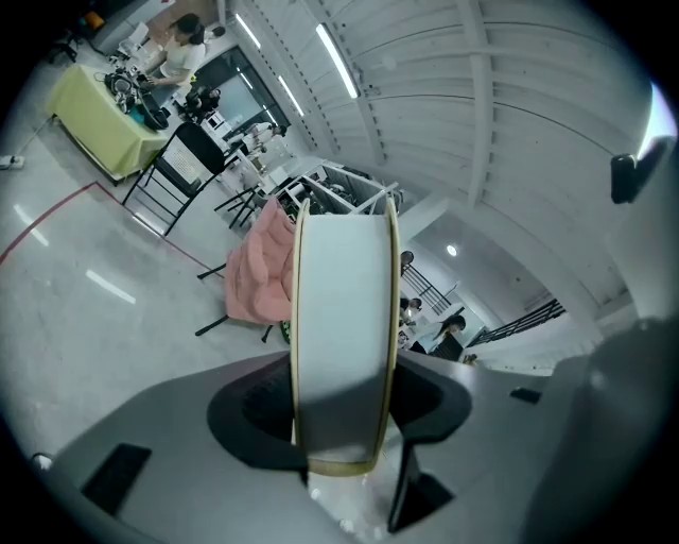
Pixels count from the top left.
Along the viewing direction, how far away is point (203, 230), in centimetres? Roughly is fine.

149 cm

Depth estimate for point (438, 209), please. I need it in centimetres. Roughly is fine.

193 cm

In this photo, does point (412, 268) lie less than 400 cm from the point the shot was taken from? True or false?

false

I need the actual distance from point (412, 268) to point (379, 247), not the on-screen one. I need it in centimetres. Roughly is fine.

789 cm

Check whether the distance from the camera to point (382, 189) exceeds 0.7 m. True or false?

true

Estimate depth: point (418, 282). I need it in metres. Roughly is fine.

6.80 m

